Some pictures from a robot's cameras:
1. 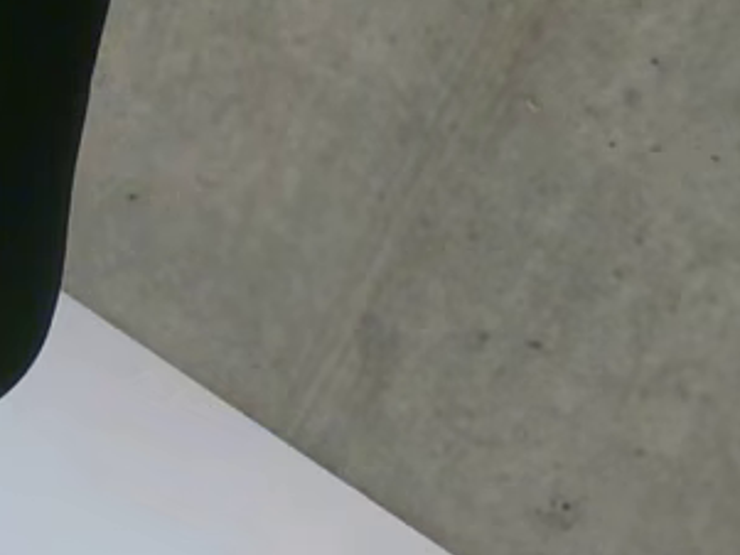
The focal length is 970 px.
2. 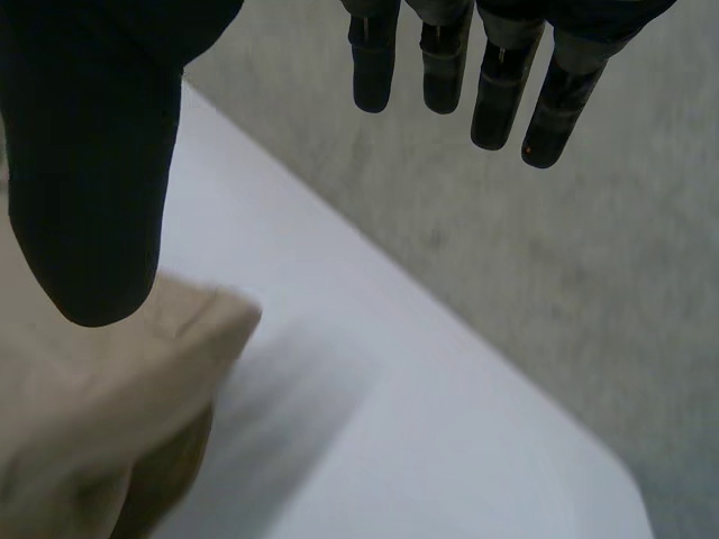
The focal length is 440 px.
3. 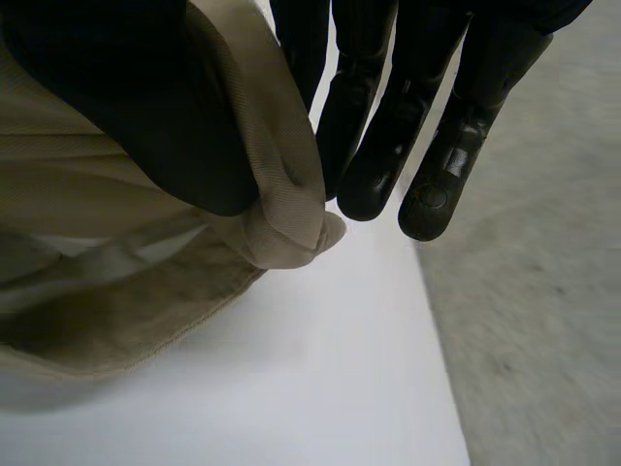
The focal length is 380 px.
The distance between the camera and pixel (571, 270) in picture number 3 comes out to 48.0 centimeters.
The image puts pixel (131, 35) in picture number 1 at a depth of 80.9 centimeters.
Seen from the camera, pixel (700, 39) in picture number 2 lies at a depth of 50.7 centimeters.
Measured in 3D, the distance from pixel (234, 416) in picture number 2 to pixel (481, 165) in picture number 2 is 46.4 centimeters.
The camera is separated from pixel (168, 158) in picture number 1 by 80.1 centimeters.
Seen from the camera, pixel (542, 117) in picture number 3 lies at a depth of 55.4 centimeters.
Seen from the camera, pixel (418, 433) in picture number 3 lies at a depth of 42.3 centimeters.
